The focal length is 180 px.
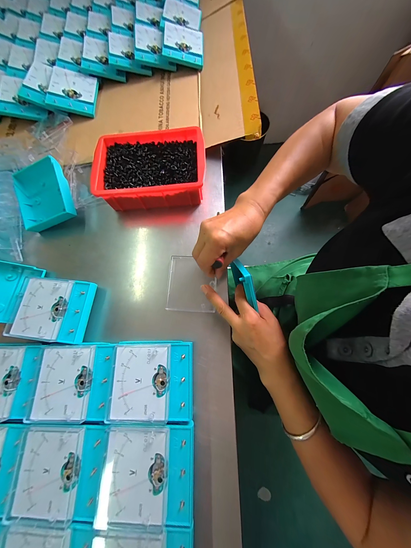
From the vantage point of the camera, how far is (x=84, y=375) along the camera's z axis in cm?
26.7

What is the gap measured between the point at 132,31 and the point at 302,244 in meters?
1.12

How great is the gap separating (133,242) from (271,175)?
266 mm

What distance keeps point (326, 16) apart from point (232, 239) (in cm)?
118.9

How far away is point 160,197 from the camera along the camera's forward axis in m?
0.34

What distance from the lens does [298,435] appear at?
0.795 ft

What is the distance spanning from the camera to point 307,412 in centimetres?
23.6

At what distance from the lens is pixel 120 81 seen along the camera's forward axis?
45.9 cm

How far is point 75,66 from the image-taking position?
439mm

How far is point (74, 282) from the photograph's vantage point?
0.31 m

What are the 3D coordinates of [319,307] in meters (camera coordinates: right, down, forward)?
(0.138, 0.040, 0.221)

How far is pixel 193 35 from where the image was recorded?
45.2 centimetres

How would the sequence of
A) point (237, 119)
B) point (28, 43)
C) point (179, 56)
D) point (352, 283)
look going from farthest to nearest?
point (28, 43)
point (179, 56)
point (237, 119)
point (352, 283)

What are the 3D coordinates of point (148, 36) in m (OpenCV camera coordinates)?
(-0.137, -0.574, 0.444)

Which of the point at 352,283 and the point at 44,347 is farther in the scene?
the point at 44,347

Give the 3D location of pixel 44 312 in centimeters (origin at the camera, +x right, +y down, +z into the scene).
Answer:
(-26.0, 6.3, 29.6)

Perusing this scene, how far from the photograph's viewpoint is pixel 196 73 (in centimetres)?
44.9

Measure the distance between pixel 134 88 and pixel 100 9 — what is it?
0.26 meters

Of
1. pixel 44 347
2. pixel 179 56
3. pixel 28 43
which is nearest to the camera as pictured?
pixel 44 347

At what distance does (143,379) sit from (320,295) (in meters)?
0.26

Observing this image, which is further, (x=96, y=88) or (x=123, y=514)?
(x=96, y=88)

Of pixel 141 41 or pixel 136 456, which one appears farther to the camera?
pixel 141 41

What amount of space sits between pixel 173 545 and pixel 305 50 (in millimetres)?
1604
